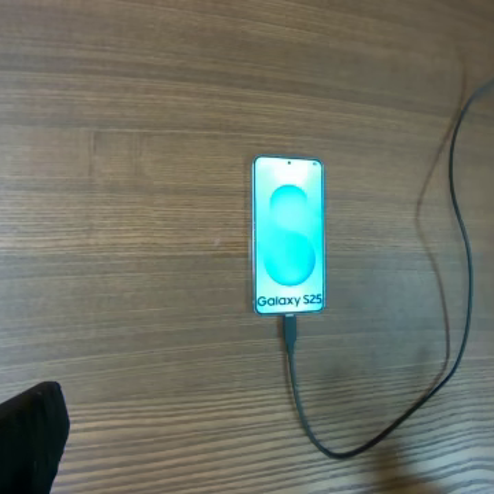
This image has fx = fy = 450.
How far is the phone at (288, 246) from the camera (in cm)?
42.1
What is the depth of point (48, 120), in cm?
35.6
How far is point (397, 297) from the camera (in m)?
0.468
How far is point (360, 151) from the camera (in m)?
0.458
